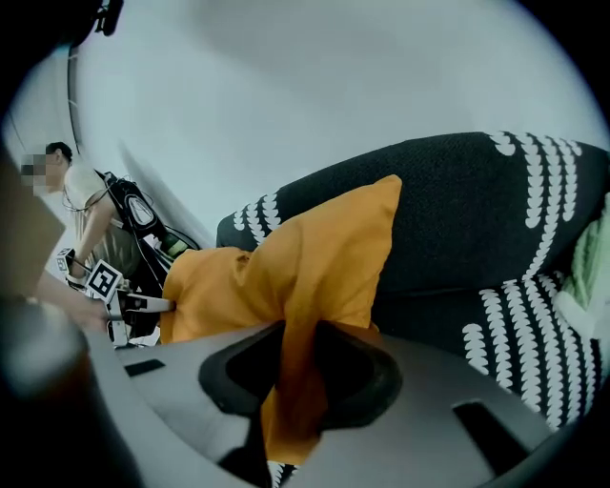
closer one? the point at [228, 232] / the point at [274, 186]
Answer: Looks like the point at [274, 186].
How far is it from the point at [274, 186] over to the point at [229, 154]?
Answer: roughly 15.4 centimetres
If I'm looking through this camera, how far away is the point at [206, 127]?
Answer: The point at [206, 127] sits about 26.3 centimetres away.
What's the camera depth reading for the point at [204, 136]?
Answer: 28.5 centimetres or so.
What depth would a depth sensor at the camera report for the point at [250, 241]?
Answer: That's 36.5 centimetres.
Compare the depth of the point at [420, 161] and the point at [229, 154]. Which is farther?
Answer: My answer is the point at [229, 154].
